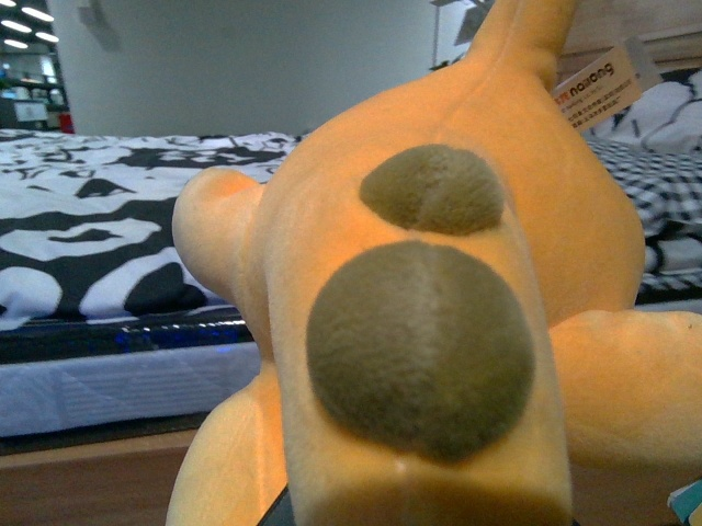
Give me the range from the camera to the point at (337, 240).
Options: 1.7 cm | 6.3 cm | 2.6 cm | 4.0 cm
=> 6.3 cm
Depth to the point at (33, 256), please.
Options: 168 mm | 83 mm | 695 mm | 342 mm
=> 342 mm
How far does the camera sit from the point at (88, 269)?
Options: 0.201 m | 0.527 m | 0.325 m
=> 0.325 m
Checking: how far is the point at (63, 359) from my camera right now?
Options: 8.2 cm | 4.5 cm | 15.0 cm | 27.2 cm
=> 27.2 cm
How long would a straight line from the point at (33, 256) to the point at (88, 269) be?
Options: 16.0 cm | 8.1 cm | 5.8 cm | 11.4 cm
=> 5.8 cm
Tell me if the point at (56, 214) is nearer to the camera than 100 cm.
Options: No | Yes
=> Yes
